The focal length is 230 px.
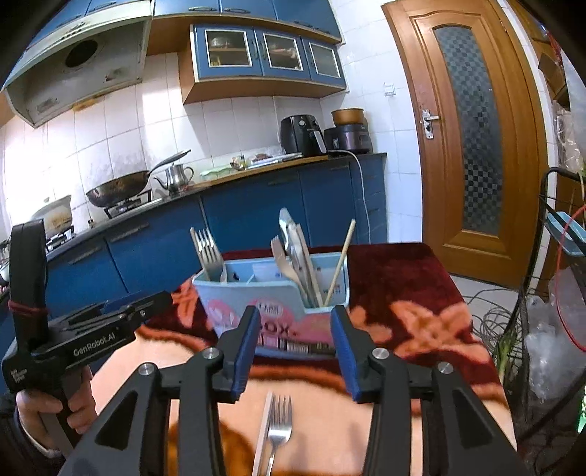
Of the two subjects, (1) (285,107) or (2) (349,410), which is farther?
(1) (285,107)

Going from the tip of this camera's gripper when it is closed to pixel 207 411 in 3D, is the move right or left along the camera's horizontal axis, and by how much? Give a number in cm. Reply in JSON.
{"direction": "left", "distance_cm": 2.7}

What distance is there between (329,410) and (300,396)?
36mm

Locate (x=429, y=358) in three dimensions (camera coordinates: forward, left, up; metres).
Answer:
(0.206, -0.158, -0.121)

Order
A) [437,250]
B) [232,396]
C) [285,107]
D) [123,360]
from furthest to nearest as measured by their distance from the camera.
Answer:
[285,107] > [437,250] > [123,360] > [232,396]

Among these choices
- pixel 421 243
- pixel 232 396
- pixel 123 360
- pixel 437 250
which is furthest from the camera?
pixel 437 250

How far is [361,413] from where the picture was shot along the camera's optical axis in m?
0.173

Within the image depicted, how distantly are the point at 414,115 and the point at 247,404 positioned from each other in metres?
1.555

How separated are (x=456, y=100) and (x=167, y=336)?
1528 millimetres

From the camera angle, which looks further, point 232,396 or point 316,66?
point 316,66

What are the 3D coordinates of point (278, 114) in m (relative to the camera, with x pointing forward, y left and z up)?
(1.347, 0.102, 0.971)

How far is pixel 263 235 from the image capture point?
3.085 ft

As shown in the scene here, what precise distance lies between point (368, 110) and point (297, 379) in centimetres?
163.4

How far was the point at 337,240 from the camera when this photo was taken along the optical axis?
48.86 inches

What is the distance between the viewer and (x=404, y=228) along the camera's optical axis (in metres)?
1.478

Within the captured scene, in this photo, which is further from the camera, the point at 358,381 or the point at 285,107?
the point at 285,107

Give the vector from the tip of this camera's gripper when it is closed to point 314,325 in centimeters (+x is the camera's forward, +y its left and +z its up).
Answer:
(10.6, -2.2, -4.1)

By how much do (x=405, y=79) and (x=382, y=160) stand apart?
0.619 meters

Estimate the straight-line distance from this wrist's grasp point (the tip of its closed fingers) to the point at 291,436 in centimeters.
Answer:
14.2

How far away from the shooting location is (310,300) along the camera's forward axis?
26.9cm

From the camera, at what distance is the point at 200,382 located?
0.204 ft

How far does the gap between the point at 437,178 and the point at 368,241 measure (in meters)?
0.623

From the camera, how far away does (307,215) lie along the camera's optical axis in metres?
1.067

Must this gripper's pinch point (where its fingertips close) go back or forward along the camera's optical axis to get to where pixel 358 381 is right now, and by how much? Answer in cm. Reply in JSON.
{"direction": "back", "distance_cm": 6.0}

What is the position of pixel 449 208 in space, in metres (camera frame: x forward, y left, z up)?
(1.077, -0.925, 0.273)

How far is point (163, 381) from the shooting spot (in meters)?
0.065

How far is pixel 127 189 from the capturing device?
26.85 inches
